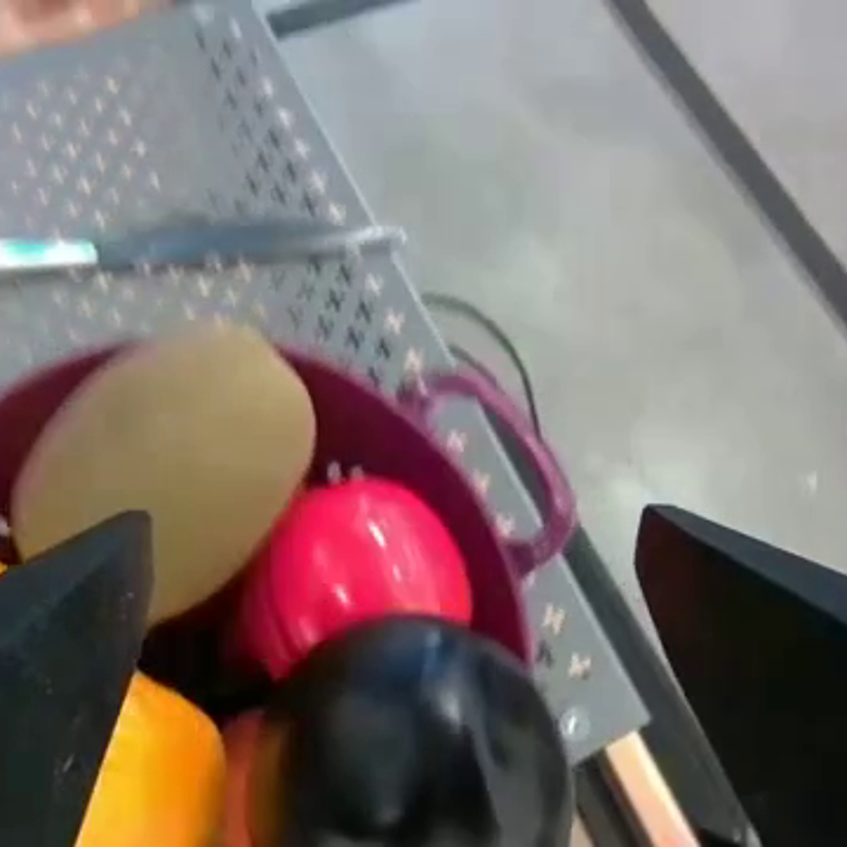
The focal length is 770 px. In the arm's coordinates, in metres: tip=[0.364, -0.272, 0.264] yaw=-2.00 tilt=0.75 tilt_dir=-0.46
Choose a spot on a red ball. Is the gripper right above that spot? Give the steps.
Red ball: at (358, 563)
Spot straight below the gripper: (382, 606)
Error right in the image ≈ -0.004 m
Error up in the image ≈ 0.009 m
Image right, in the arm's axes = (cos(yaw), sin(yaw)) = (cos(-2.00), sin(-2.00)) = (-0.416, -0.909)
Image up, in the arm's axes = (-sin(yaw), cos(yaw)) = (0.909, -0.416)
Move = error right × image right + error up × image up = -0.004 × (-0.416, -0.909) + 0.009 × (0.909, -0.416) = (0.010, 0.000) m
New position = tip + move = (0.364, -0.272) + (0.010, 0.000) = (0.374, -0.272) m
Length of the move = √(0.010² + 0.000²) = 0.010 m
Lined up (within 0.02 m)? 0.010 < 0.02, so yes
